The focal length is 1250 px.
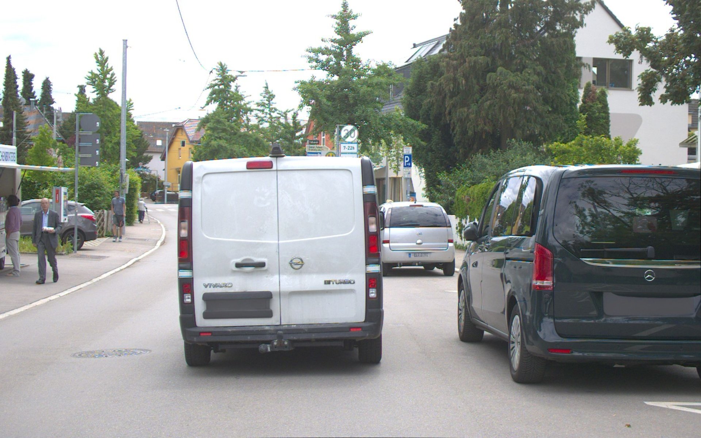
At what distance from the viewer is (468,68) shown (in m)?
44.9

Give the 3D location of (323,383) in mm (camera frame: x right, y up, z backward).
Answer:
(-206, -1423, -10596)

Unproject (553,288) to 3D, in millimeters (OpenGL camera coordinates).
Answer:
(1627, -578, -9915)

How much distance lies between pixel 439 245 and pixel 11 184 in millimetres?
10224

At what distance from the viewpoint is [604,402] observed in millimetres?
9664

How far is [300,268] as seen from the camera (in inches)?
420

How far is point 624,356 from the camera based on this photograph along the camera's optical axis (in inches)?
385

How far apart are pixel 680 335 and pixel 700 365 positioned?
277mm

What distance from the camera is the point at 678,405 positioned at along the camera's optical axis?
9.59 m

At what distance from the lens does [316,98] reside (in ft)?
138

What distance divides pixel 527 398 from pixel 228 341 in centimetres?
257

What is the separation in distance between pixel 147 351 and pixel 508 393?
15.0 ft

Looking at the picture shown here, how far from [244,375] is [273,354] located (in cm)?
71

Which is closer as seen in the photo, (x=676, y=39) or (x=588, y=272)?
(x=588, y=272)

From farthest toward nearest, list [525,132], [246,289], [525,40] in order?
[525,132] → [525,40] → [246,289]

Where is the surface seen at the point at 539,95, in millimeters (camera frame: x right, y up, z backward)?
(6610, 4077, -43148)

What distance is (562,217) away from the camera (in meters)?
9.86

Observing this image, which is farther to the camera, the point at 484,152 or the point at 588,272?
the point at 484,152

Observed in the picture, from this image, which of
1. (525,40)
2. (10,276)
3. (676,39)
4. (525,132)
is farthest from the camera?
(525,132)

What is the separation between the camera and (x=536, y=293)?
32.7ft

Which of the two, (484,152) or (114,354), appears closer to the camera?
(114,354)

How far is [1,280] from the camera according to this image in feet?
79.6

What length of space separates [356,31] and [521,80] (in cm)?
591
